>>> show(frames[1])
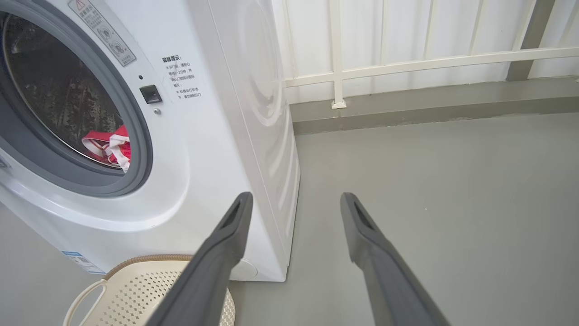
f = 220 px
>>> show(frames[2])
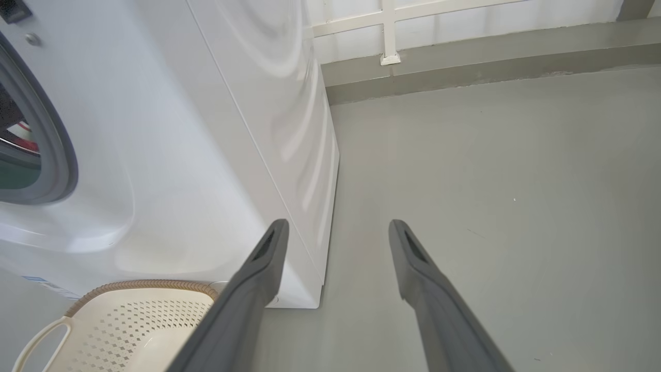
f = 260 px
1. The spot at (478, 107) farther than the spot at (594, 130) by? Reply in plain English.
The spot at (478, 107) is 16.2 centimetres farther back.
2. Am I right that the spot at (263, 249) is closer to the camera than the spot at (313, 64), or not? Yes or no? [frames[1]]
yes
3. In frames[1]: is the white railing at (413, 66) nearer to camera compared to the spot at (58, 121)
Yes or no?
no
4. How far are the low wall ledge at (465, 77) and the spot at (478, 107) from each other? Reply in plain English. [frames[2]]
They're about 15.2 centimetres apart.
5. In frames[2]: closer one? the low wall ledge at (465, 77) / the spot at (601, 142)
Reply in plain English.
the spot at (601, 142)
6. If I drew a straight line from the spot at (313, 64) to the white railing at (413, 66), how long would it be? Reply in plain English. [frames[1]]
Around 46.0 centimetres.
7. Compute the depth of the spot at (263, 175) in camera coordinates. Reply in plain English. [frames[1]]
It's about 40.1 centimetres away.
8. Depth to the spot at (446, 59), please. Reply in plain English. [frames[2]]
Somewhere near 87.7 centimetres.
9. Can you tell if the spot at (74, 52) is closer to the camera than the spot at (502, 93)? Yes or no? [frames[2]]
yes
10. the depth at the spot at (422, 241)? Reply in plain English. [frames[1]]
It's roughly 55.2 centimetres from the lens.
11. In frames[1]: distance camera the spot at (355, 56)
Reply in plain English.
The spot at (355, 56) sits about 104.4 centimetres away.
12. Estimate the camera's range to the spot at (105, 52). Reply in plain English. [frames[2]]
The depth is 14.1 centimetres.
